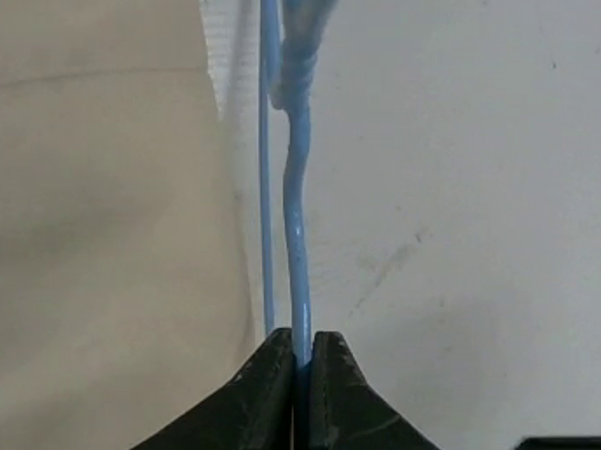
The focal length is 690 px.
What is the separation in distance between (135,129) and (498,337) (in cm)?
21.0

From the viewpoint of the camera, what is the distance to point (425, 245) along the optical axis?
1.046 ft

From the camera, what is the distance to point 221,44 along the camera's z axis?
0.888 ft

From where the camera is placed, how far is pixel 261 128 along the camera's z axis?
0.915 ft

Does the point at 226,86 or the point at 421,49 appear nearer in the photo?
the point at 226,86

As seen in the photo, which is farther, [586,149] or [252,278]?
[586,149]

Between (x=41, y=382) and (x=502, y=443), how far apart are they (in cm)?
23.5

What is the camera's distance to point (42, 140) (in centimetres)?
21.2

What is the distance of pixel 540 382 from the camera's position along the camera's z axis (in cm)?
35.6

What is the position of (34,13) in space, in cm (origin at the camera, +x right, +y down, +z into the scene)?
(-7.9, -6.3, 21.3)

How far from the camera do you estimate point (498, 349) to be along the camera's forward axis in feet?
1.12

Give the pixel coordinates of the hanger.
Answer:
(294, 189)

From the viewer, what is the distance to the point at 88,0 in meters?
0.22

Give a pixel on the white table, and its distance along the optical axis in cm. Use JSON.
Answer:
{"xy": [531, 192], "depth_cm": 35.2}

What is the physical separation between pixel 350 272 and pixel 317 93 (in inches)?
3.07

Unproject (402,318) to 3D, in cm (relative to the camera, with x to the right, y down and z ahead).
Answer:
(4.7, 4.3, 31.2)

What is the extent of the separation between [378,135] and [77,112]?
0.14 m

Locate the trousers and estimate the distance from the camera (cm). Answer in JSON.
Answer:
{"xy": [9, 245], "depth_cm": 20.6}

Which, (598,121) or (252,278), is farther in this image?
(598,121)

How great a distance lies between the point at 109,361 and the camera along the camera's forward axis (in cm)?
22.7
